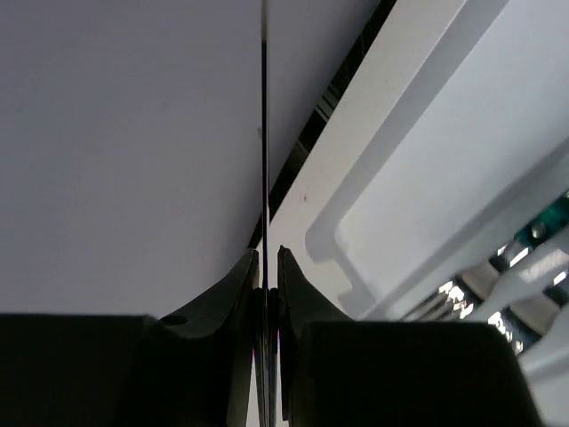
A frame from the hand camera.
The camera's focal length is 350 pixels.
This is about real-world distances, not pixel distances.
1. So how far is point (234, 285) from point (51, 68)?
around 16.4 cm
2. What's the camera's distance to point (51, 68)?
around 17.9 cm
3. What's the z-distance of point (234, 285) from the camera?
around 10.1 cm
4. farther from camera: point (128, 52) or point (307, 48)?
point (307, 48)
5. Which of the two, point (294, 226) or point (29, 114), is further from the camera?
point (294, 226)
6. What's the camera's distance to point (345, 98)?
around 27.6 cm
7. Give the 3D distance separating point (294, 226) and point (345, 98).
around 13.3 cm
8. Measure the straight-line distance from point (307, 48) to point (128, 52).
around 12.5 cm
